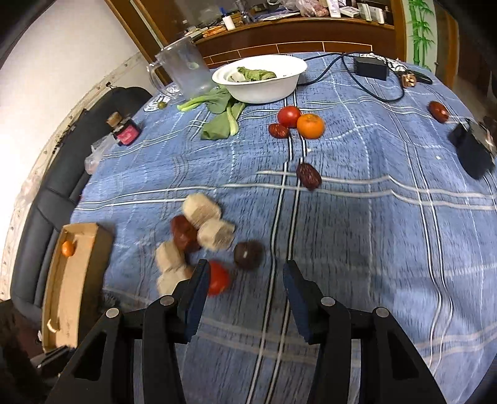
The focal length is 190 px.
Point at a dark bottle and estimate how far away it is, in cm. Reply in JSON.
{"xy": [126, 131], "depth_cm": 35.6}
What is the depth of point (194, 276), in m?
0.097
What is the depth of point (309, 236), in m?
0.156
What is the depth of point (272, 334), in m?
0.128
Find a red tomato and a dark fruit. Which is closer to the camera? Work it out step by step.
Red tomato: at (289, 114), depth ~ 20.9 cm
Dark fruit: at (307, 174), depth ~ 16.9 cm
Comparison: 16.9 < 20.9
Answer: dark fruit
